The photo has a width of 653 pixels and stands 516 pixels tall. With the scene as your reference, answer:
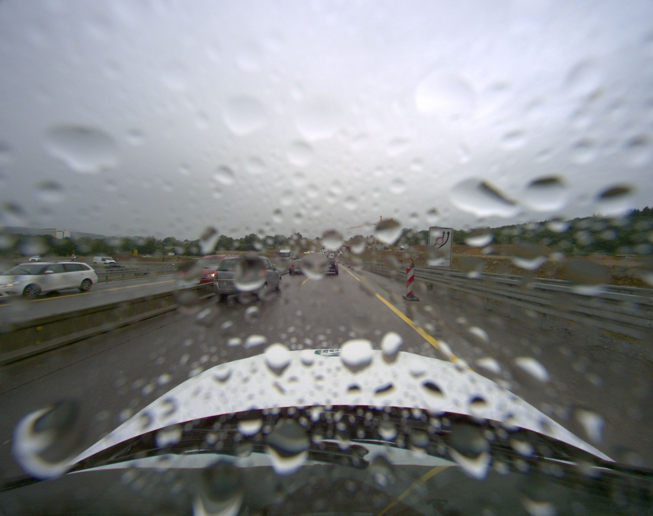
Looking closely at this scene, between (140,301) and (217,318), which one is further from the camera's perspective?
(217,318)

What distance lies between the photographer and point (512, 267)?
17.3 metres

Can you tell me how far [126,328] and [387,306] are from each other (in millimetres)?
7646

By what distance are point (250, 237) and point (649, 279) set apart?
15505mm

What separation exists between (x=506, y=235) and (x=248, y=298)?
38.2 feet

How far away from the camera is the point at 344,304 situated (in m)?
7.88

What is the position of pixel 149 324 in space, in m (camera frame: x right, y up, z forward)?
(-4.55, -1.67, 6.11)

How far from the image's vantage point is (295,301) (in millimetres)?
8571

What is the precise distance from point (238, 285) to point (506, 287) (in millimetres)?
7743

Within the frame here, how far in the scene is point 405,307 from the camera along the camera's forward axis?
9088 mm

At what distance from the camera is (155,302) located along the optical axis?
261 inches

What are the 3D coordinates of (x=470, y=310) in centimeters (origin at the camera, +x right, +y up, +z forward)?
(403, -154, 707)

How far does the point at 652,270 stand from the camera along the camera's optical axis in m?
9.91

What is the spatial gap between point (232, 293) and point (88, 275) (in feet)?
34.1

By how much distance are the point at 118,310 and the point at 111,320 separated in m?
0.24

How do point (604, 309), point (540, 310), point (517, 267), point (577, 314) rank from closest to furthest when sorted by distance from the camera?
1. point (604, 309)
2. point (577, 314)
3. point (540, 310)
4. point (517, 267)

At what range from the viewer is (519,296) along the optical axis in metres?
5.91

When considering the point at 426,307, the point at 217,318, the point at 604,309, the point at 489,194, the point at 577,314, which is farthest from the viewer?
the point at 489,194

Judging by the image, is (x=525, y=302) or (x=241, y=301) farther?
(x=241, y=301)

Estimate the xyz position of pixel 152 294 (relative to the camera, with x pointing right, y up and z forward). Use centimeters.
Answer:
(-480, -101, 657)

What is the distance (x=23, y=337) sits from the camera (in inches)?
148

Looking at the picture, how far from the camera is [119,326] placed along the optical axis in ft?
17.6

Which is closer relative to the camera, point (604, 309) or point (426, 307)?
point (604, 309)
